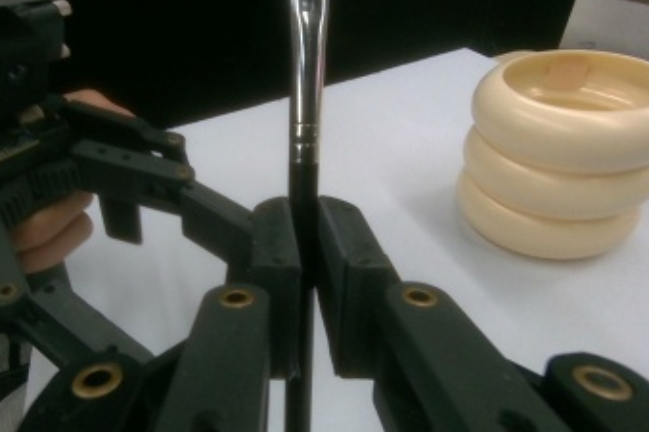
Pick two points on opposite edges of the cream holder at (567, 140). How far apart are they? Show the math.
Physical span ≈ 12.8 cm
Opposite edges: (548, 256), (583, 51)
Span in pixels = sqrt((583 - 548)^2 + (256 - 51)^2) = 208 px
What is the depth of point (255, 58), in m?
0.900
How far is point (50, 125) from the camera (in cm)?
16.9
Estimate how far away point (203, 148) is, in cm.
41.8
